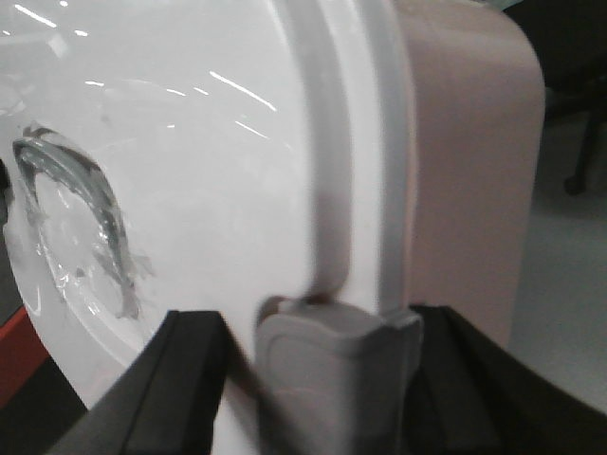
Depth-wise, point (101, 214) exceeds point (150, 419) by 4 in.
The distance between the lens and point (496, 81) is 5 in.
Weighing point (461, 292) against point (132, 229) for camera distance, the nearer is point (461, 292).
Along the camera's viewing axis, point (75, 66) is 5 in out.
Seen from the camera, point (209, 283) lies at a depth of 4 in.
